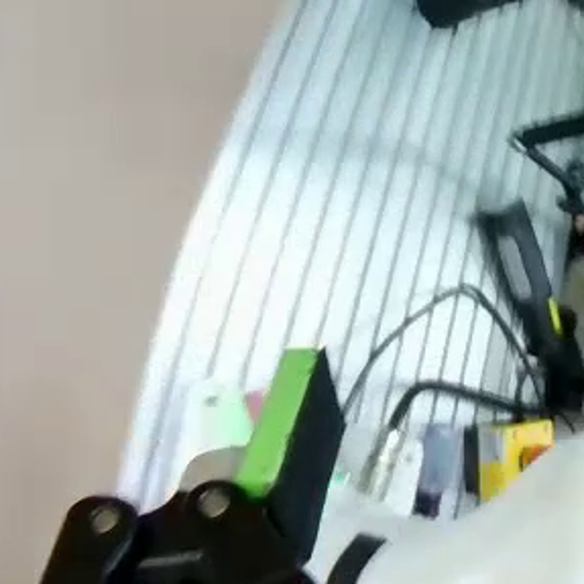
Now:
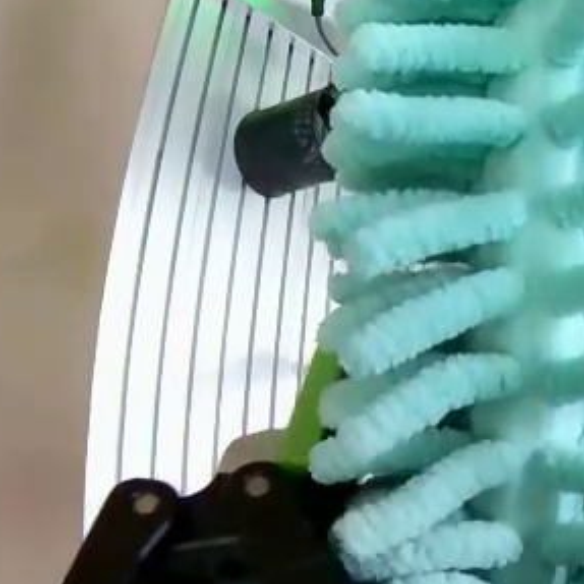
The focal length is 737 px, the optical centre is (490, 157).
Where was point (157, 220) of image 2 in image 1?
[340, 13]
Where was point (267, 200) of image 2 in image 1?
[433, 28]
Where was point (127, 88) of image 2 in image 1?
out of view
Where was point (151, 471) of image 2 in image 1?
[296, 201]
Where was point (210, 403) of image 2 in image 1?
[358, 167]
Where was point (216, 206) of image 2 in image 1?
[389, 20]
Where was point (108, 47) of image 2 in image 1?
out of view
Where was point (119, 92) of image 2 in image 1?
out of view
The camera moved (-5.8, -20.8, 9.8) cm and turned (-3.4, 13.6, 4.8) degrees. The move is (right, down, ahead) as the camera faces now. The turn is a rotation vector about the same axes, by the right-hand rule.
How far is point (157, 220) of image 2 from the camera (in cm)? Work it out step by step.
In image 1: (340, 13)
Lens distortion: too large to triangulate
Depth by eye ~ 52.8 cm
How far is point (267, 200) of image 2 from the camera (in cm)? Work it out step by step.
In image 1: (433, 28)
Lens distortion: too large to triangulate
Depth by eye ~ 64.1 cm
